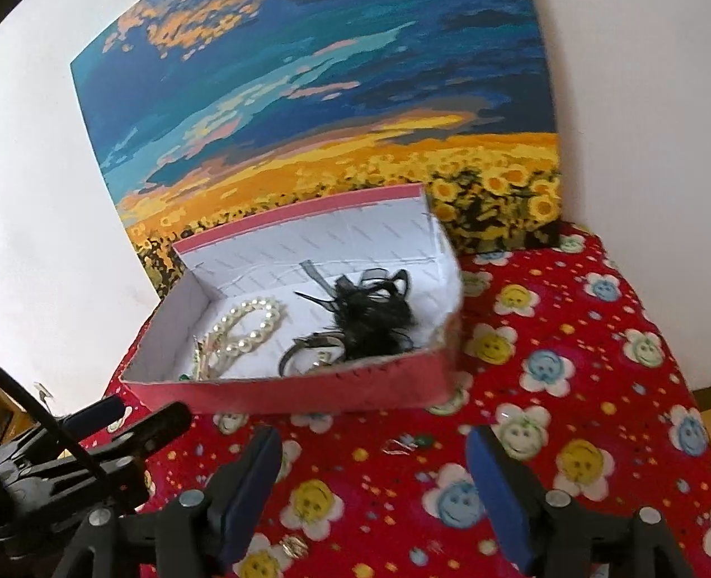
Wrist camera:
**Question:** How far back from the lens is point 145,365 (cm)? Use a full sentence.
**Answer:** The distance from the camera to point 145,365 is 28 cm.

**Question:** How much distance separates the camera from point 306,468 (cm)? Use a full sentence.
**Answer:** The distance between the lens and point 306,468 is 19 cm.

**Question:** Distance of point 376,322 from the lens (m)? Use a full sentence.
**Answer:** Point 376,322 appears at a camera distance of 0.23 m.

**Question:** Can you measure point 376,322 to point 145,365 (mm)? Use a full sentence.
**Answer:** As the crow flies, point 376,322 to point 145,365 is 227 mm.

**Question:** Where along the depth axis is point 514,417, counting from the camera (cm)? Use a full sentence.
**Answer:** The distance between the lens and point 514,417 is 18 cm.

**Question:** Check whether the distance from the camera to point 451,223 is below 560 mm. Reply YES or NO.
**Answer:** YES

